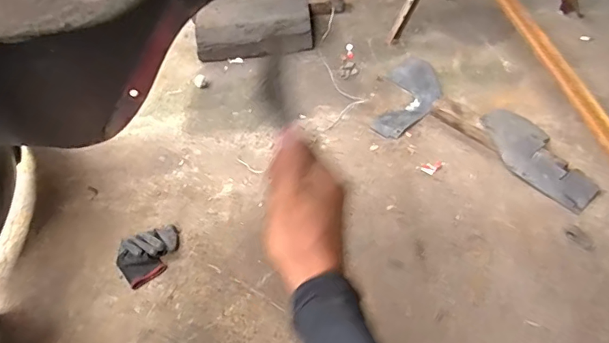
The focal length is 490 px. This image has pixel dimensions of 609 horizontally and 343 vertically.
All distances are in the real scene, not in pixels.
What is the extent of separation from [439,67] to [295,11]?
0.450 meters

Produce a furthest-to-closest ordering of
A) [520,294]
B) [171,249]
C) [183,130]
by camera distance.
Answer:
[183,130]
[171,249]
[520,294]

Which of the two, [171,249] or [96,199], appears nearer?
[171,249]

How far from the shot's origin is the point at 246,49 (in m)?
1.476

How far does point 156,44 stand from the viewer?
0.396 m

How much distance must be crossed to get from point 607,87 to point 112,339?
4.203 feet

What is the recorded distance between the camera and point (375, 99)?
129.7 centimetres

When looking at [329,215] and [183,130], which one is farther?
[183,130]

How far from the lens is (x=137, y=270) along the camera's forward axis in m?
0.994

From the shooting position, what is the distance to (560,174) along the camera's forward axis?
1.035 metres

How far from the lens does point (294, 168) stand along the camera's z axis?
0.363 m

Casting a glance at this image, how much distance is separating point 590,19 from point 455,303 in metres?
1.015

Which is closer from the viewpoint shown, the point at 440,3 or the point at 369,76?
the point at 369,76

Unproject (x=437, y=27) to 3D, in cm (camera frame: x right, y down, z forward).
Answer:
(40.7, -44.0, 149.3)

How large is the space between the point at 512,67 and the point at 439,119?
0.315 meters

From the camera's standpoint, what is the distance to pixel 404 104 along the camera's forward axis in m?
1.276

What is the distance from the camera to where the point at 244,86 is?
1402 mm

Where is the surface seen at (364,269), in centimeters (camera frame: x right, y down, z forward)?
(12.4, 20.3, 101.0)

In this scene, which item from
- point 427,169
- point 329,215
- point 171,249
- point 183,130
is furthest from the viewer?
point 183,130

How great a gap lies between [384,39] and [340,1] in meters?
0.248

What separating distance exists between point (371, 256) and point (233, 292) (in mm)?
294

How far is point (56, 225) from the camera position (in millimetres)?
1108

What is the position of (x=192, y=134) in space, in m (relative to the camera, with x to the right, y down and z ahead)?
(-0.293, -0.095, 1.272)
